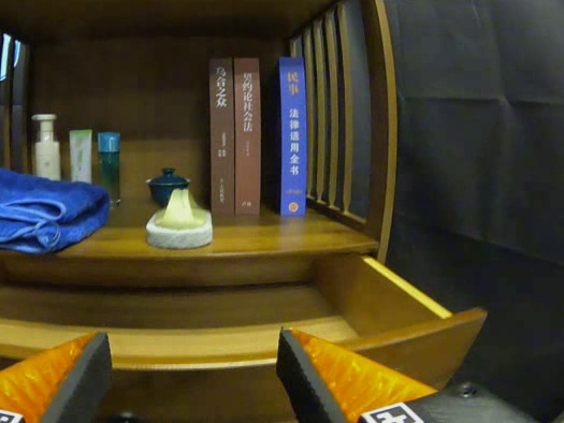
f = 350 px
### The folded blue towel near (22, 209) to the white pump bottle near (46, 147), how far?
Between the folded blue towel near (22, 209) and the white pump bottle near (46, 147), the distance is 23.5 cm.

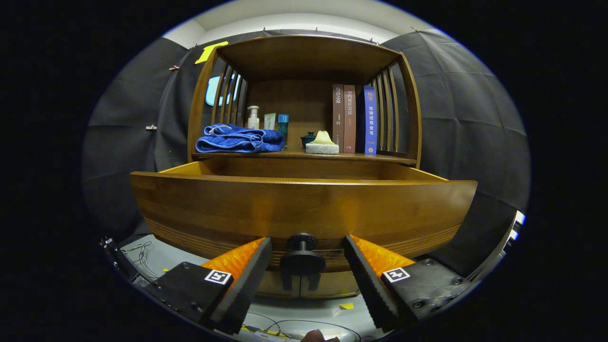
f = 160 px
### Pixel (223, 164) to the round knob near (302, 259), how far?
Between pixel (223, 164) and the round knob near (302, 259), the distance is 37.9 cm.

